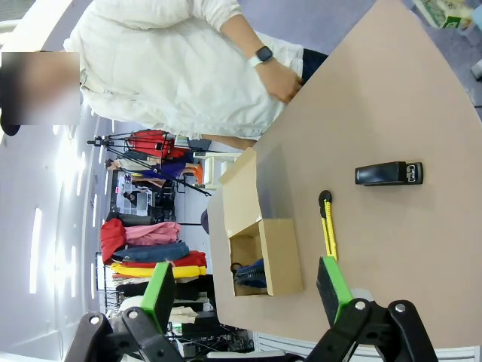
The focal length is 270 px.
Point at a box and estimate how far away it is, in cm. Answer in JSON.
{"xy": [280, 256], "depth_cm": 61.5}
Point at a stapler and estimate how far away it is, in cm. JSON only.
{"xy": [388, 173], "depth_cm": 34.9}
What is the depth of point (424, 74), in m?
0.327
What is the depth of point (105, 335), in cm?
8.2
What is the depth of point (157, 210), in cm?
656.1
